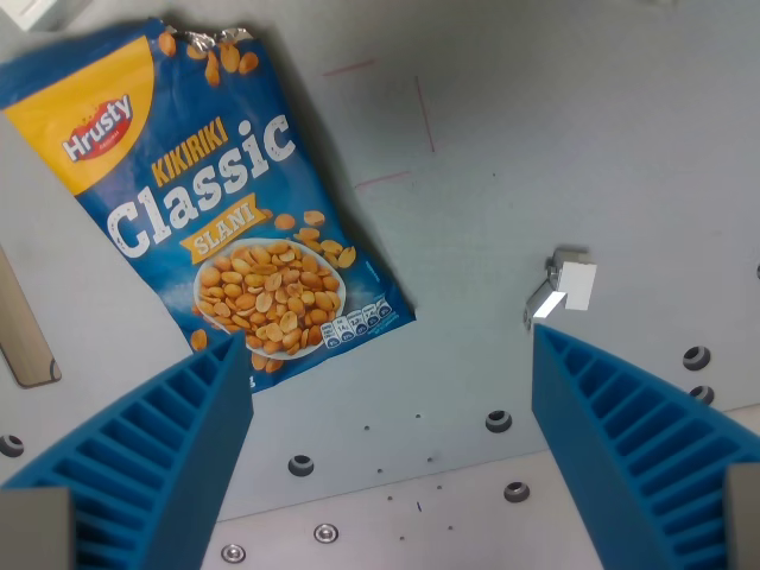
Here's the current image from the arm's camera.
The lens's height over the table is 41.6 cm.
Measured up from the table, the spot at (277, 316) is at 2.5 cm.
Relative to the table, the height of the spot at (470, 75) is 0.0 cm.
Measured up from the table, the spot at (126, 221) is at 3.5 cm.
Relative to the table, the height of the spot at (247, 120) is 4.3 cm.
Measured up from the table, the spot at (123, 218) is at 3.5 cm.
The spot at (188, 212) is 3.8 cm above the table.
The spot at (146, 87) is 3.9 cm above the table.
